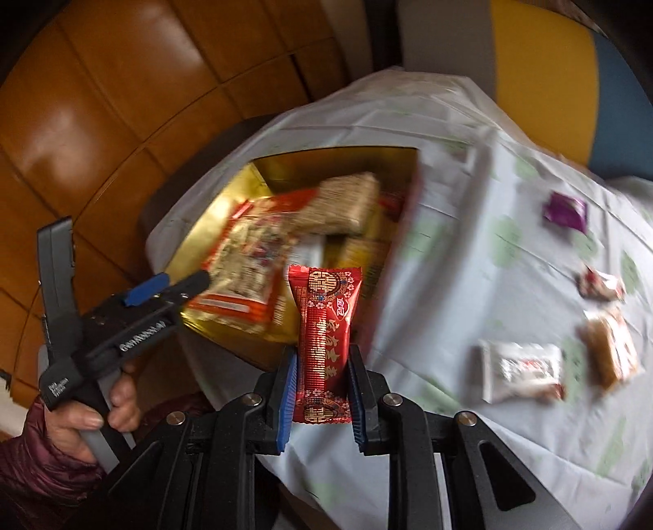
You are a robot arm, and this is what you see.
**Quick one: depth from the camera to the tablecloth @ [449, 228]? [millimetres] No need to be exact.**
235 millimetres

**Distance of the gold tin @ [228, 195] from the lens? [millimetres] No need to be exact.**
358 millimetres

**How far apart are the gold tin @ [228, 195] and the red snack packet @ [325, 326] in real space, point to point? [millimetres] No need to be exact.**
328 millimetres

